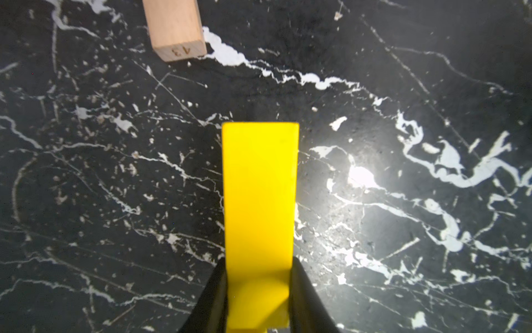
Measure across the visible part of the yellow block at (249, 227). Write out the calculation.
Real span ≈ 2.4 cm
Edges: (225, 227), (293, 227)
Span in pixels = 293 - 225 = 68 px
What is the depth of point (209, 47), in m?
0.107
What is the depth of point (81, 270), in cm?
10.5
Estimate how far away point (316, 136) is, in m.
0.114
